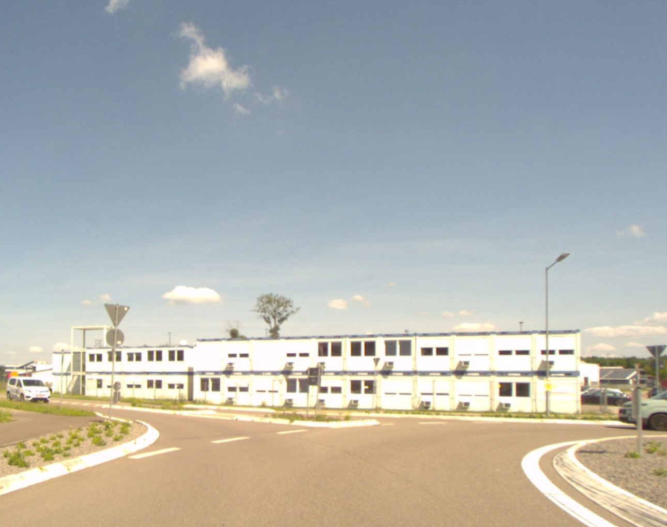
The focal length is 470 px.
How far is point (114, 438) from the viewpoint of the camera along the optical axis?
11080 millimetres

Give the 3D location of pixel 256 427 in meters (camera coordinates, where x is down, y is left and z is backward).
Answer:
(5.63, 2.64, -15.66)

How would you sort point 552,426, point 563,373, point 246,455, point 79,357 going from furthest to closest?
point 79,357 > point 563,373 > point 552,426 > point 246,455

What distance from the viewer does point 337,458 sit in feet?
29.8

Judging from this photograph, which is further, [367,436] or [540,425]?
[540,425]

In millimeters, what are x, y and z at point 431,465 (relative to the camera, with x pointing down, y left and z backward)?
(3636, -1769, -8623)

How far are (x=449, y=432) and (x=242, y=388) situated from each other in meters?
24.7

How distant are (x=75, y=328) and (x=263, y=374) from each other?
2925 cm

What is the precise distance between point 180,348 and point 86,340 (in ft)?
56.9

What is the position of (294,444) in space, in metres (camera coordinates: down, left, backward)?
(4.50, 0.94, -11.43)

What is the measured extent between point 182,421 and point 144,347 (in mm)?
31119

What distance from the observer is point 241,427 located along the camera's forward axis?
15.5 meters

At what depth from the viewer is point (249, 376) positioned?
36.7m

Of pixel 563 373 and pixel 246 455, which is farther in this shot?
pixel 563 373

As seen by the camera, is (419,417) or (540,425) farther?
(419,417)

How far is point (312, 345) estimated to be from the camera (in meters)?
36.6

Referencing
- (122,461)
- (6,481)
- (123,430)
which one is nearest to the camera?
(6,481)

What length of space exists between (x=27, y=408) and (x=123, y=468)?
699 inches

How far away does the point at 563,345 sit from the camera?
34452 mm

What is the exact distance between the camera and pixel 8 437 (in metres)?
10.1

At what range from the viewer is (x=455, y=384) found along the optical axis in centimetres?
3463

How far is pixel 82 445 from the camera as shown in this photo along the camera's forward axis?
9747 mm

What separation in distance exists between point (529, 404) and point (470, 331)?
6.05 metres
